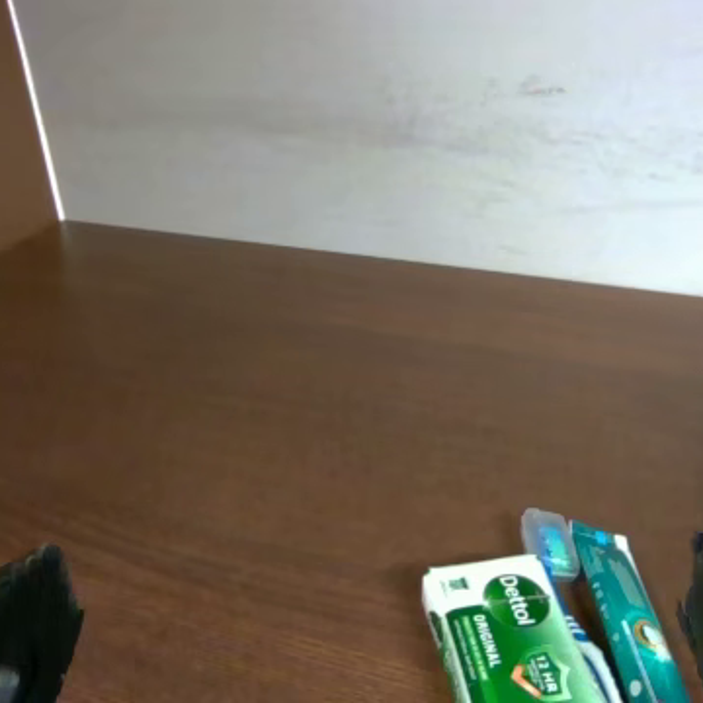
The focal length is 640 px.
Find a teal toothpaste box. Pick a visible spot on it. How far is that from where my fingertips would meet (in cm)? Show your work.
Where the fingertips would meet: pixel (381, 577), depth ~ 9.5 cm
Teal toothpaste box: pixel (604, 565), depth ~ 29.7 cm
Forward = object depth - fingertip depth = 29.7 - 9.5 = 20.2 cm
Right of the fingertips ~ 10.3 cm
Down from the fingertips ~ 6.6 cm
Distance = sqrt(forward**2 + right**2 + down**2) = sqrt(20.2**2 + 10.3**2 + 6.6**2) = 23.6 cm
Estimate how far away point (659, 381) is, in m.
0.46
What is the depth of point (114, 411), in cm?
42.7
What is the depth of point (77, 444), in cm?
39.6
